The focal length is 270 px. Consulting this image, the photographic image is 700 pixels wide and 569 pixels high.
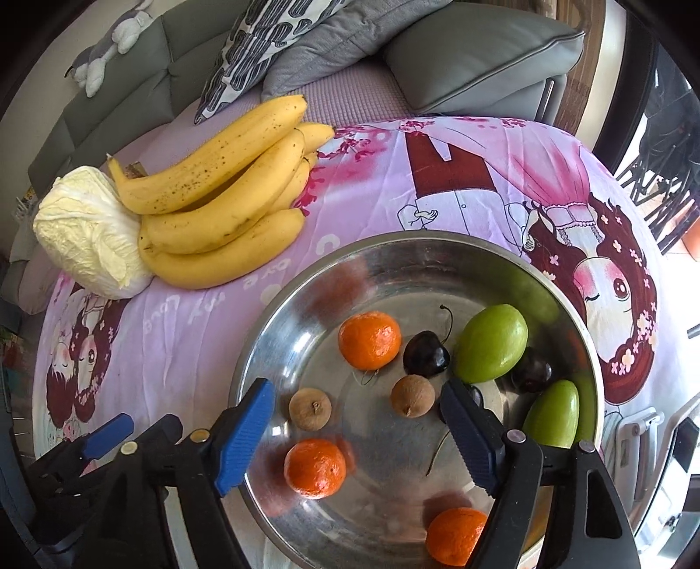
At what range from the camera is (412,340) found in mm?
158

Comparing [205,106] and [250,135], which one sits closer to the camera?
[250,135]

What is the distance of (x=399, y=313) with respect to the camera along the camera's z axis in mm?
181

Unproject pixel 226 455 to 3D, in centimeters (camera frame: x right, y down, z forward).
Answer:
(-3.8, 4.4, 6.5)

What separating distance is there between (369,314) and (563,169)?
0.28 m

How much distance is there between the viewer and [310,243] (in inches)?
8.72

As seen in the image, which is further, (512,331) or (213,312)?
(213,312)

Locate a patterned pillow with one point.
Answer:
[263, 48]

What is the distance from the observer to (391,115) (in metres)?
0.31

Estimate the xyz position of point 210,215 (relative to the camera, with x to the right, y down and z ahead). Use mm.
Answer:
(-113, -73, 178)

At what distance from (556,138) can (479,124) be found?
11.9 cm

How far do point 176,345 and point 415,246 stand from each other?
219mm

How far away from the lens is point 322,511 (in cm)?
13.8

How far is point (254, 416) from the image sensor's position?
0.09m

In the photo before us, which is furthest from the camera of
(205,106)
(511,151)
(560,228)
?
(205,106)

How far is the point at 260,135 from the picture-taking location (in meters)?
0.16

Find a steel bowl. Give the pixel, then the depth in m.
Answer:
(438, 250), 0.167 m

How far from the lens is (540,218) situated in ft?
0.62

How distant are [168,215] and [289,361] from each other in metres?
0.17
